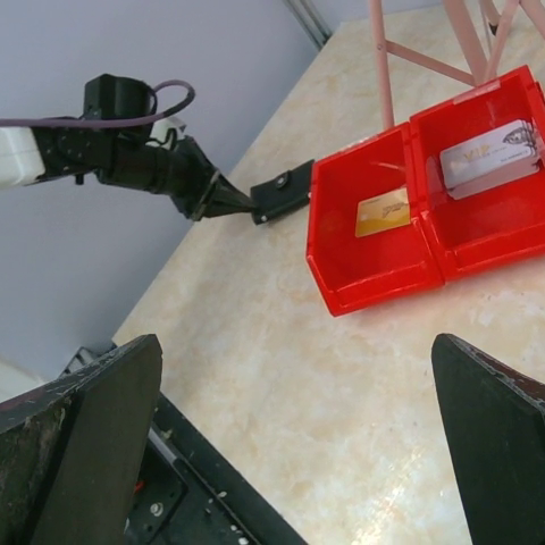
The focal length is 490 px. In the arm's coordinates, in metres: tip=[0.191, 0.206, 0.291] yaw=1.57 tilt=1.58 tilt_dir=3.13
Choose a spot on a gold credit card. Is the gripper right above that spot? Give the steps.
Gold credit card: pixel (380, 212)
Where the gripper would land: (532, 537)
Gap right in the picture ≈ -0.064 m
Gap up in the picture ≈ 0.346 m
Picture right, in the arm's axes = (cos(yaw), sin(yaw)) = (cos(1.57), sin(1.57)) = (0.001, 1.000)
Picture up, in the arm's axes = (-sin(yaw), cos(yaw)) = (-1.000, 0.001)
Move = gap right * picture right + gap up * picture up = -0.064 * (0.001, 1.000) + 0.346 * (-1.000, 0.001) = (-0.346, -0.064) m
Goal = tip + move = (0.191, 0.206) + (-0.346, -0.064) = (-0.155, 0.142) m
Distance to move = sqrt((-0.346)^2 + (-0.064)^2) = 0.352 m
Lined up (within 0.02 m)? 0.352 >= 0.02, so no
